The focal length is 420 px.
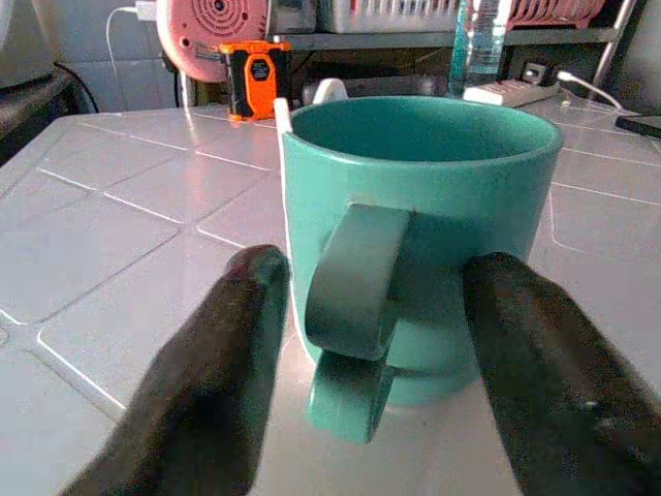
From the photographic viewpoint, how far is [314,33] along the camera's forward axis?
0.587 meters

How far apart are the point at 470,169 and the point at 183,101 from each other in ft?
1.883

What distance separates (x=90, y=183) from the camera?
1.096 ft

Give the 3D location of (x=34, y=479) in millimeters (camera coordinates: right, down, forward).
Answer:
(-89, 73, 126)

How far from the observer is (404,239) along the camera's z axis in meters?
0.092

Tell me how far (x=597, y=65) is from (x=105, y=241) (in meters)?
0.866

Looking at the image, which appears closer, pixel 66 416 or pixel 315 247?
pixel 315 247

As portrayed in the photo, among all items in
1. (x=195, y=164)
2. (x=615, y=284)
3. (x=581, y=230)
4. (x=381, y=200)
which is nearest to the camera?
(x=381, y=200)

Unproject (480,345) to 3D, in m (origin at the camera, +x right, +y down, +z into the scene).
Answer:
(0.032, 0.022, 0.086)

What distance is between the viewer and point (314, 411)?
90 millimetres

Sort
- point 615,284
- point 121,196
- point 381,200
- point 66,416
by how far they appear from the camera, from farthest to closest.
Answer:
1. point 121,196
2. point 615,284
3. point 66,416
4. point 381,200

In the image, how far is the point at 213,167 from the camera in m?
0.364

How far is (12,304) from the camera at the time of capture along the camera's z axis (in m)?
0.201

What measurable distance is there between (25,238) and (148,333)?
0.138 meters

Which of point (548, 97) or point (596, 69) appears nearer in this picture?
point (548, 97)

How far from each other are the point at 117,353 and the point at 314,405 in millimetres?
118

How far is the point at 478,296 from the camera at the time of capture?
90 mm

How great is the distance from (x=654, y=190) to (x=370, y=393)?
1.150 feet

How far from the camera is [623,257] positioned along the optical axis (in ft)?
0.780

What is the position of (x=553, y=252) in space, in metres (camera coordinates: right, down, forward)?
(0.132, 0.007, 0.243)

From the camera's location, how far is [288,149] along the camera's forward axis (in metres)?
0.109

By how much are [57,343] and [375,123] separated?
0.163 m

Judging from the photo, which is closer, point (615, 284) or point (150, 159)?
point (615, 284)
